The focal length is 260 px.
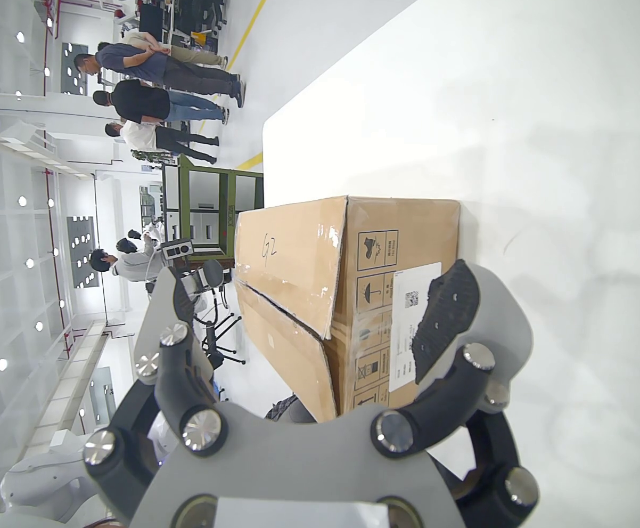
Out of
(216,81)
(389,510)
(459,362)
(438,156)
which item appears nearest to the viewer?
(389,510)

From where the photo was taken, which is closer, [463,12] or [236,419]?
[236,419]

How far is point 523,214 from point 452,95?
0.497 feet

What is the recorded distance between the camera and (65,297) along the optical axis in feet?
17.14

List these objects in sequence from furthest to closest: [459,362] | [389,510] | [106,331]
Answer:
[106,331] → [459,362] → [389,510]

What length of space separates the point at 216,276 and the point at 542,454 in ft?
1.79

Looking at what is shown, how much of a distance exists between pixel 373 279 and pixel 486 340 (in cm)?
14.5

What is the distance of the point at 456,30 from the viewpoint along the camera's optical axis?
25.5cm

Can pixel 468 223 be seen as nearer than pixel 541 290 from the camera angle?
No

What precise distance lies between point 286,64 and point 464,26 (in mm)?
2325

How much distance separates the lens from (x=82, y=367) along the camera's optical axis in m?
4.73

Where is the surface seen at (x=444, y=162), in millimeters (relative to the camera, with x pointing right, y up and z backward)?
(142, 117, -291)

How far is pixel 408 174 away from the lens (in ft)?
1.10

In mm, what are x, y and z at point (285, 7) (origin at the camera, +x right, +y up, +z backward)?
(-294, 2181, -1982)

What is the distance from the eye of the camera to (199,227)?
1996 mm

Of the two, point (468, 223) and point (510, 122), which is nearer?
point (510, 122)

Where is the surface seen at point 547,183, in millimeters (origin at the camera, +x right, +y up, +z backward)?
(197, 70, -214)

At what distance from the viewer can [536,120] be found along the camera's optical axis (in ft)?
0.70

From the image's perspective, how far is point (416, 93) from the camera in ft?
1.01

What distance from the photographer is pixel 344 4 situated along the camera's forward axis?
55.87 inches

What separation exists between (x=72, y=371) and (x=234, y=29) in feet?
21.87

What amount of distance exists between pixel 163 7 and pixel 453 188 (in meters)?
4.86

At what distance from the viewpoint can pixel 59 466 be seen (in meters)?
0.43
